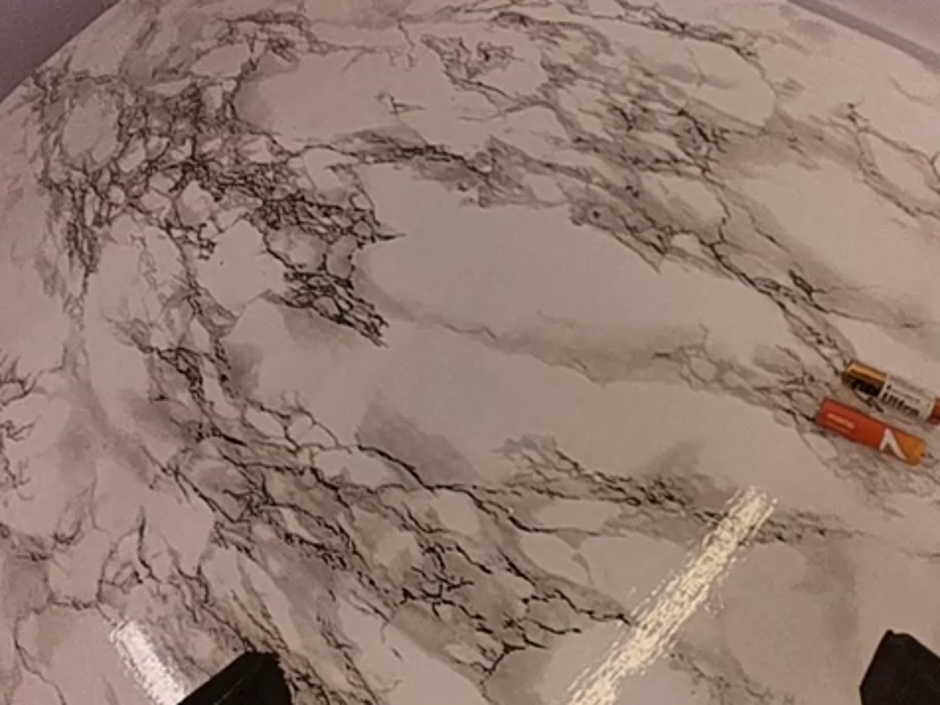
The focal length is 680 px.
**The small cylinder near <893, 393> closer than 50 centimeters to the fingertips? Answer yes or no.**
Yes

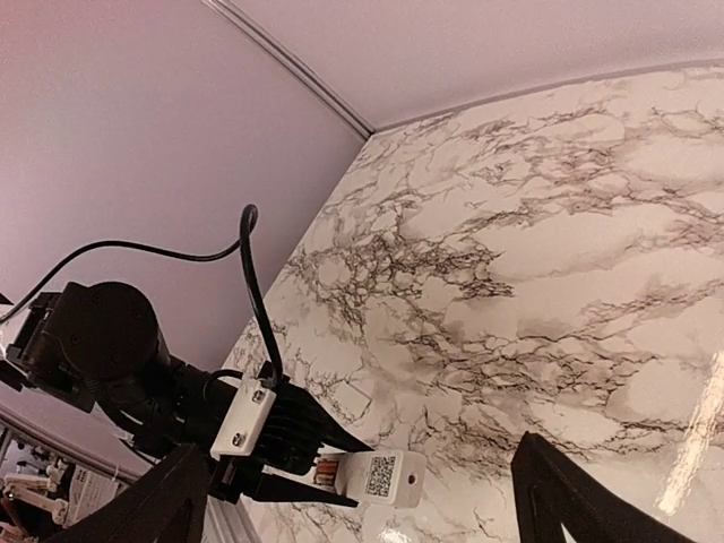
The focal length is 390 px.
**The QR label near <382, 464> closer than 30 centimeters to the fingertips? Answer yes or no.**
Yes

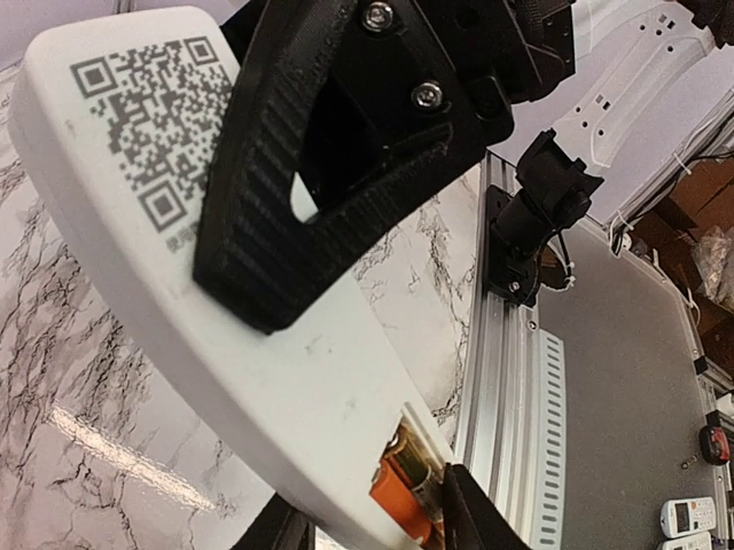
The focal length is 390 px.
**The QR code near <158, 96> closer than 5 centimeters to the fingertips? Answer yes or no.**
No

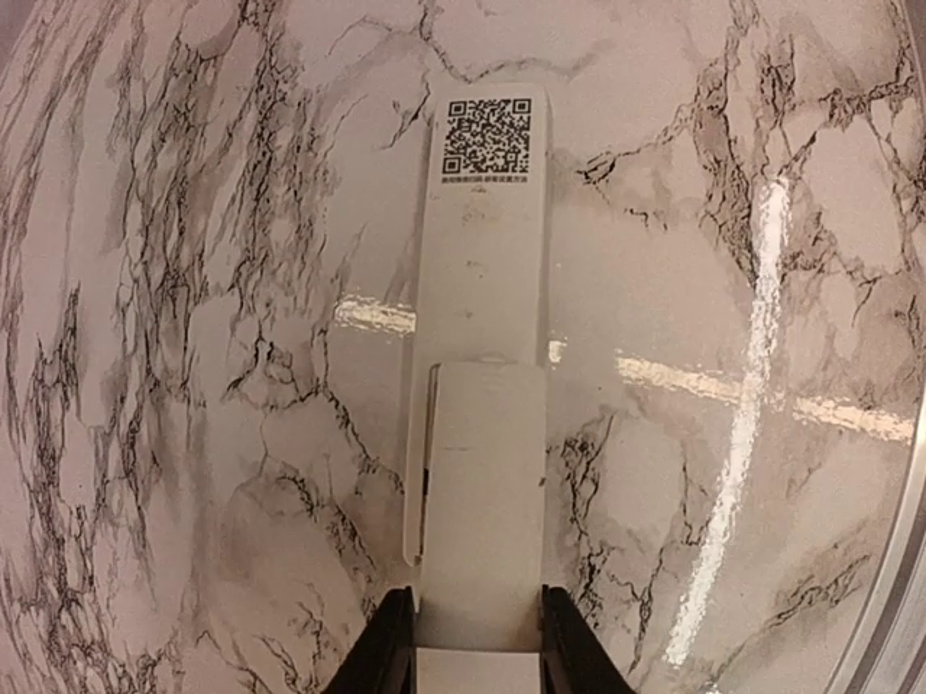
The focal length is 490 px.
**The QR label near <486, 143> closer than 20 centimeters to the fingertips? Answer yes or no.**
Yes

